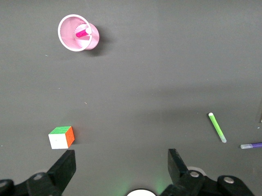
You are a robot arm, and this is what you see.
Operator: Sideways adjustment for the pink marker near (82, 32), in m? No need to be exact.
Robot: 0.13m to the left
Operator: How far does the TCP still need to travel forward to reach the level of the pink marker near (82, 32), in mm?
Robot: approx. 292mm
